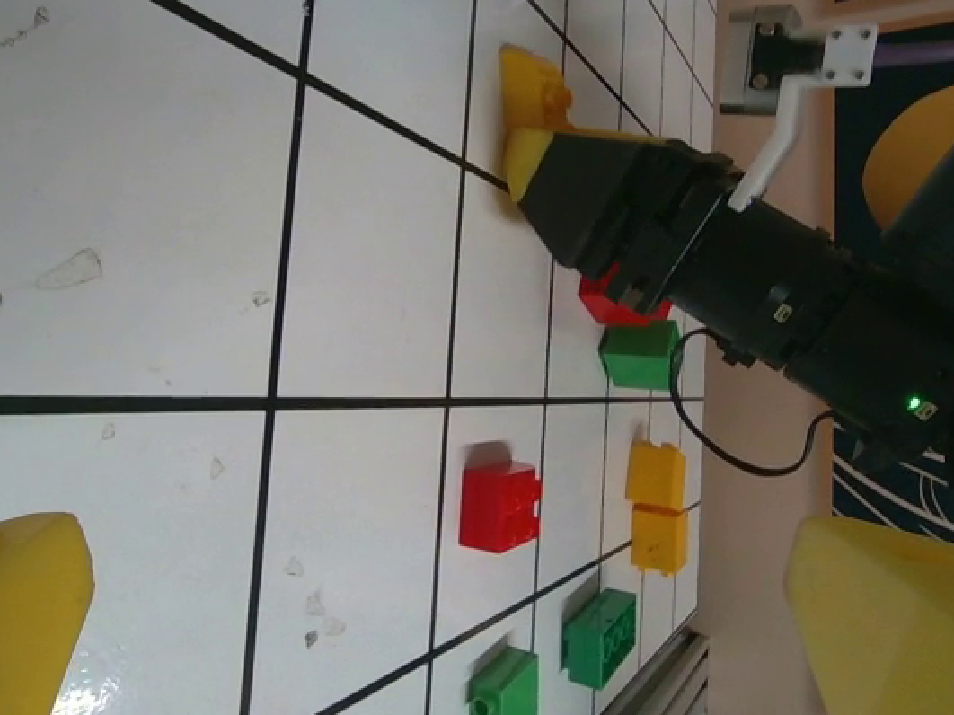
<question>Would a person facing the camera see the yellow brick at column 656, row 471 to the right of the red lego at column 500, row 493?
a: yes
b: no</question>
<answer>b</answer>
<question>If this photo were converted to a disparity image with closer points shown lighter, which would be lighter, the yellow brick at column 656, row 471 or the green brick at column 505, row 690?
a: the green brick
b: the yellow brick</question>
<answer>a</answer>
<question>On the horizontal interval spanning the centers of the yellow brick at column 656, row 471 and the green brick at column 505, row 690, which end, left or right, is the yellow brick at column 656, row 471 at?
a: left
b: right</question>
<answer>b</answer>
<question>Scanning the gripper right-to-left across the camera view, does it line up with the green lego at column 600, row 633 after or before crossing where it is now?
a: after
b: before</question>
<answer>b</answer>
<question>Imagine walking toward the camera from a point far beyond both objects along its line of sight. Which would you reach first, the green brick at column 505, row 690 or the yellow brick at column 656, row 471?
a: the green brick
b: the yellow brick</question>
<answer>b</answer>
